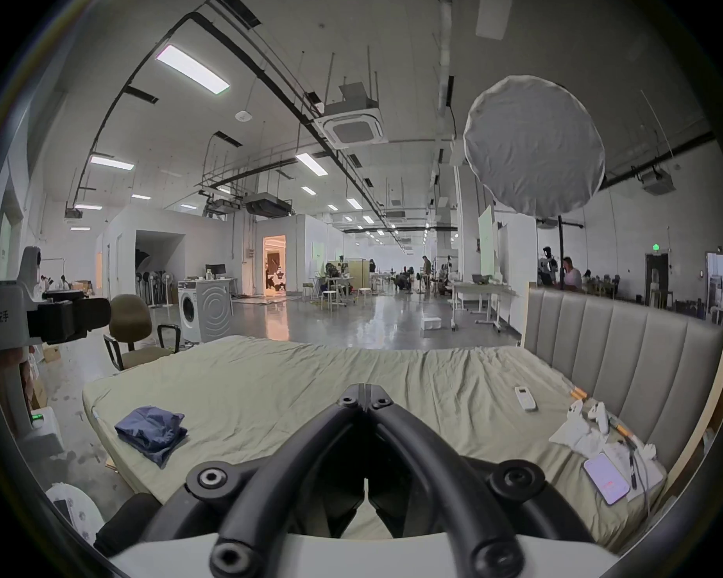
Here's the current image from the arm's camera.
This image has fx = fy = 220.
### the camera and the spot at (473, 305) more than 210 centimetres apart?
Yes.

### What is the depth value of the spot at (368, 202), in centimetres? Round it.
Estimated at 789 centimetres.

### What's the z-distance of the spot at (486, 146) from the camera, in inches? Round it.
It's roughly 38 inches from the lens.

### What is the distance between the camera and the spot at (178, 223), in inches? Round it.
Its depth is about 217 inches.

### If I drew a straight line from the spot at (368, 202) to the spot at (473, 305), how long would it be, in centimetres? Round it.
roughly 521 centimetres

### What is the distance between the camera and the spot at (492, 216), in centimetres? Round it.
I'd estimate 354 centimetres.

